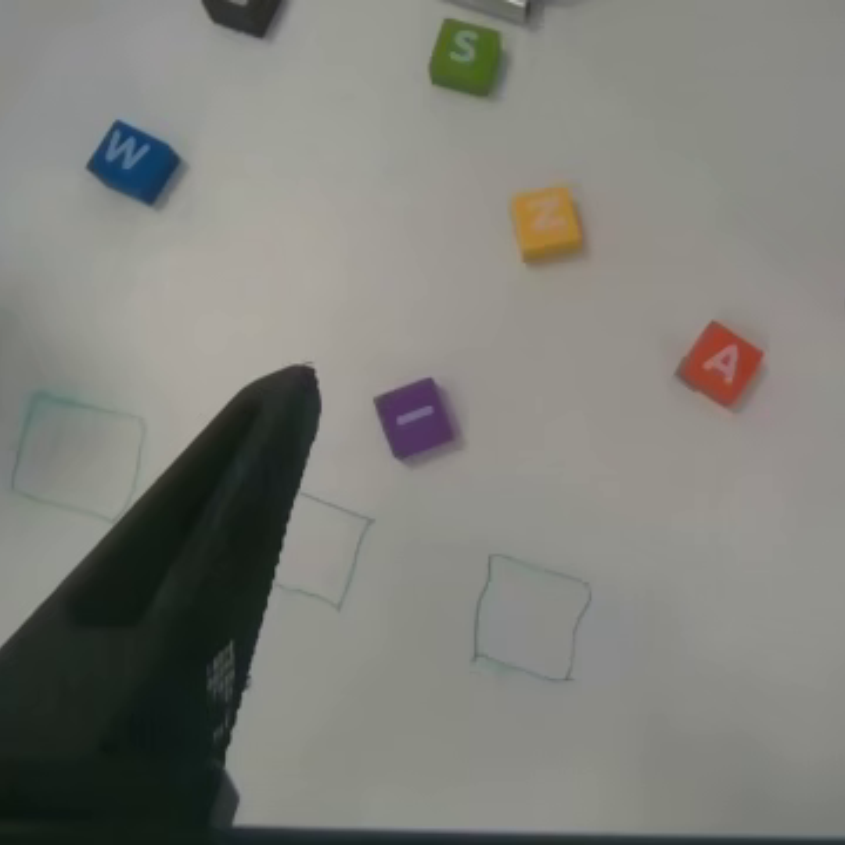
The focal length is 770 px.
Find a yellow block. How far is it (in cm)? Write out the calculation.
Location: (545, 221)
Edges: (541, 190), (553, 259)
Size in pixels = √((553 - 541)² + (259 - 190)²) = 70 px
Physical size ≈ 3.4 cm
Depth = focal length · physical size / size in pixels = 770 · 3.4 / 70 = 37.4 cm
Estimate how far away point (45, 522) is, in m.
0.356
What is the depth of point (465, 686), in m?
0.351
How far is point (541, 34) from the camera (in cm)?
40.3
